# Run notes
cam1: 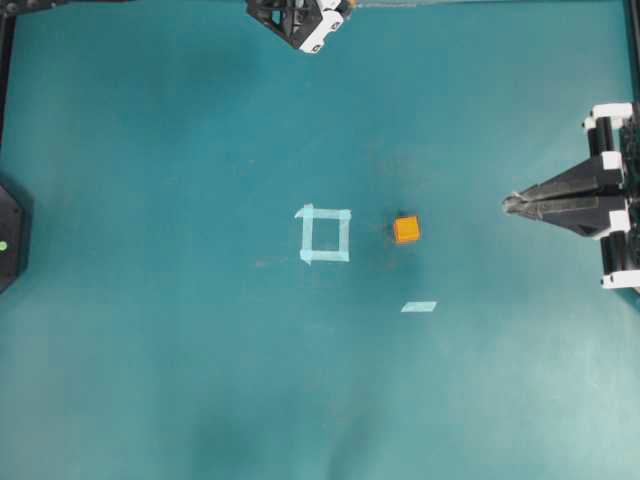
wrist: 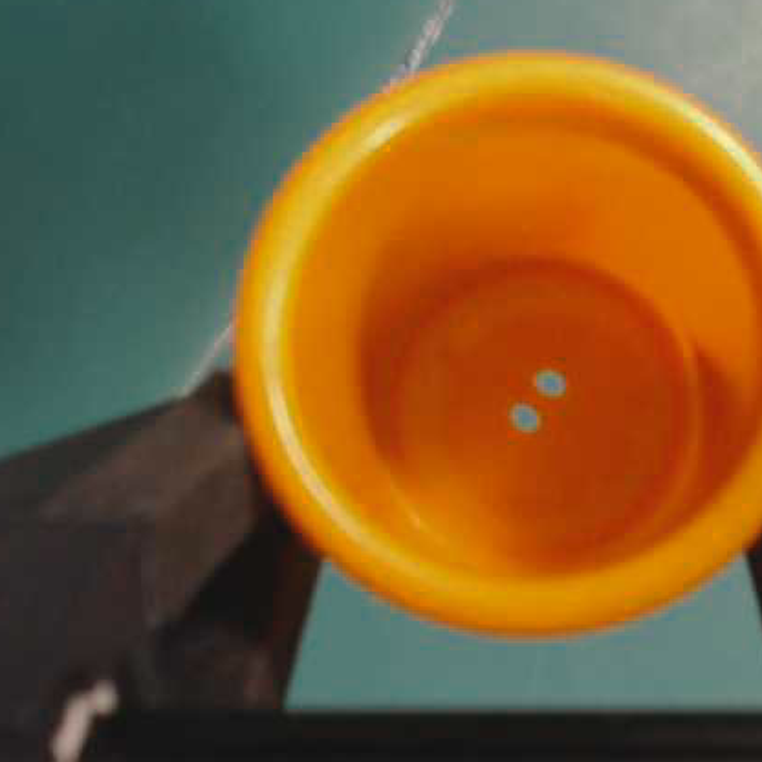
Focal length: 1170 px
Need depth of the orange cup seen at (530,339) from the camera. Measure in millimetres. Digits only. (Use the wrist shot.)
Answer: 158
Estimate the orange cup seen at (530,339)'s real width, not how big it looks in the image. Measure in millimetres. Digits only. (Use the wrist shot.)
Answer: 55
